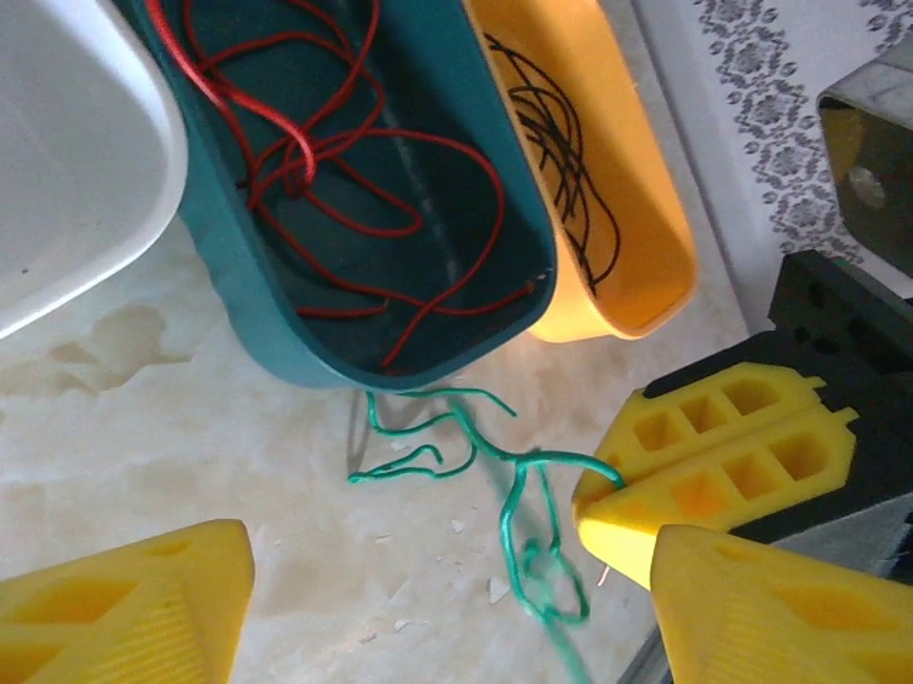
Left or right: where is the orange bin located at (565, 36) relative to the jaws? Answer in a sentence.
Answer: Relative to my fingers, the orange bin located at (565, 36) is on my right.
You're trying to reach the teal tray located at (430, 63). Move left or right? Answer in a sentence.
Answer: The side of the gripper that the teal tray located at (430, 63) is on is the left.
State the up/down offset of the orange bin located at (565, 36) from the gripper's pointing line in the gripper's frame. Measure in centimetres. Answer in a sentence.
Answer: Looking through the wrist camera, the vertical separation between the gripper's forward line and the orange bin located at (565, 36) is 9.7 cm up.
